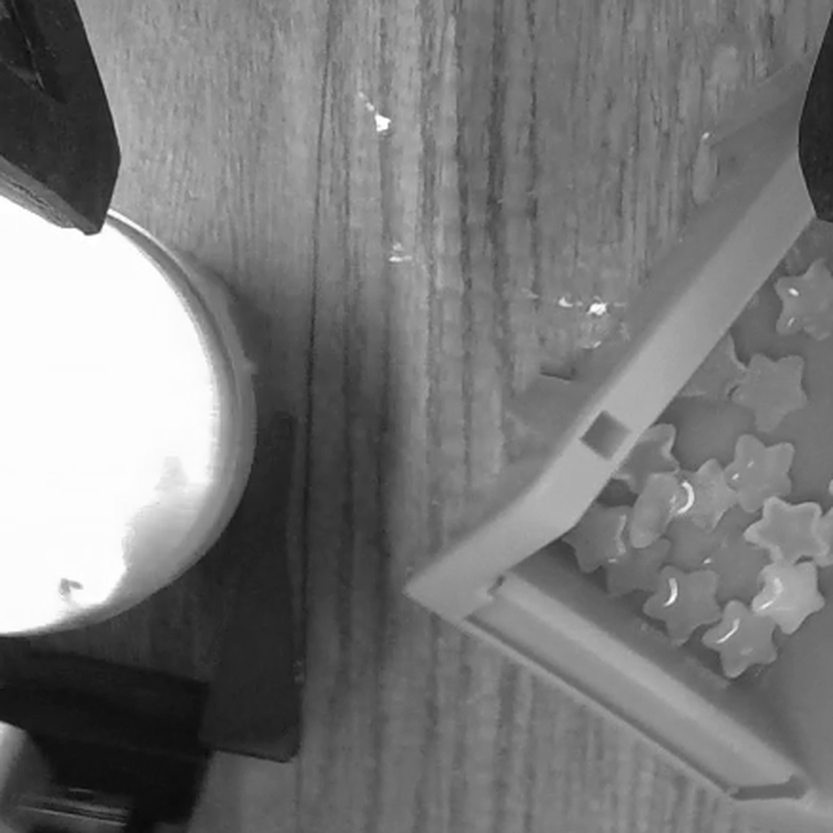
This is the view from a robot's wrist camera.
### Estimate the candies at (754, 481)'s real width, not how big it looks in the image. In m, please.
Around 0.019m

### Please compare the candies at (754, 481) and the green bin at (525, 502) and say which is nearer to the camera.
The green bin

